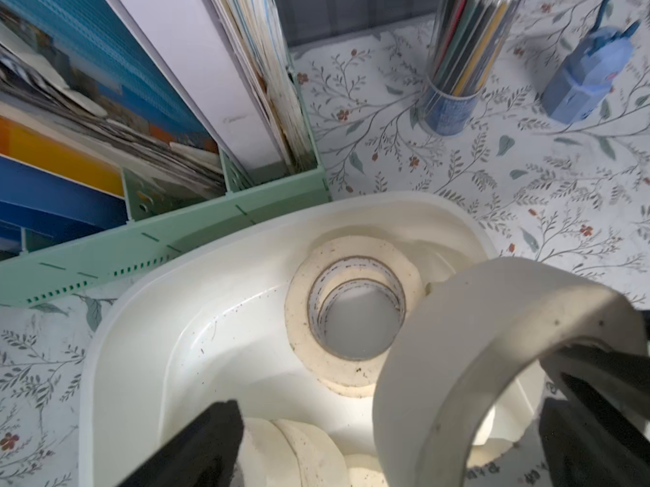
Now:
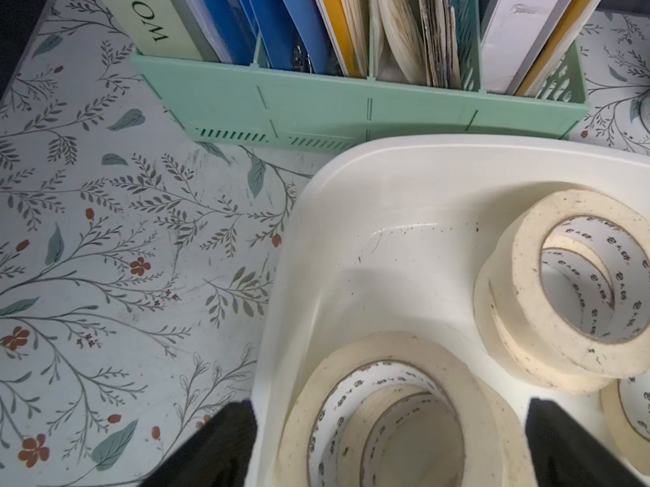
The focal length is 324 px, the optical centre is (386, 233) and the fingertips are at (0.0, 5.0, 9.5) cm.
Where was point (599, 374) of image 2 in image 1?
[367, 385]
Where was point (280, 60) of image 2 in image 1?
[58, 231]
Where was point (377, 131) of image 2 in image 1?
[175, 243]
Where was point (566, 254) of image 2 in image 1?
[359, 281]
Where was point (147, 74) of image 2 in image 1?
out of view
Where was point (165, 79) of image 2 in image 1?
out of view
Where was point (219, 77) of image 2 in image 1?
out of view
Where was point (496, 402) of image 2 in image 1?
[299, 438]
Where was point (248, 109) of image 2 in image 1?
[50, 275]
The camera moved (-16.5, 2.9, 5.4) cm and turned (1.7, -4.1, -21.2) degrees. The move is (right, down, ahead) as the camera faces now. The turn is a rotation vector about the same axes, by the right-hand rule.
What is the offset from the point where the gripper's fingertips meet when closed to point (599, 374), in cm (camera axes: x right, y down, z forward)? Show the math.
In image 1: (367, 385)
Lens distortion: small
Without the rotation = (367, 385) rotated by (-1.7, 4.1, 21.2) degrees = (334, 382)
Parallax in x = 334 − 599 = -265 px
Pixels from centre = 334 − 386 = -52 px
Depth = (focal length × move right − pixels from centre × move ahead) / parallax = (324 × (-16.5) − (-52) × 5.4) / (-265) = (-5346 − (-280.8)) / (-265) = -5065.2 / (-265) = 19.1 cm
Right of the camera ≈ 12.6 cm
Down from the camera ≈ 7.8 cm
From the fingertips = (right, down, depth) − fingertips = (12.6, 7.8, 19.1) − (0.0, 5.0, 9.5) = (12.6, 2.8, 9.6) cm
Between the fingers? no
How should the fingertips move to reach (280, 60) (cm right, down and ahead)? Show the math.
In image 1: (58, 231)
Lens distortion: small
Without the rotation = (58, 231) rotated by (-1.7, 4.1, 21.2) degrees = (122, 134)
Parallax in x = 122 − 280 = -158 px
Pixels from centre = 122 − 386 = -264 px
Depth = (focal length × move right − pixels from centre × move ahead) / parallax = (324 × (-16.5) − (-264) × 5.4) / (-158) = (-5346 − (-1425.6)) / (-158) = -3920.4 / (-158) = 24.8 cm
Right of the camera ≈ -8.1 cm
Down from the camera ≈ -12.4 cm
From the fingertips = (right, down, depth) − fingertips = (-8.1, -12.4, 24.8) − (0.0, 5.0, 9.5) = (-8.1, -17.4, 15.3) cm
Between the fingers? no
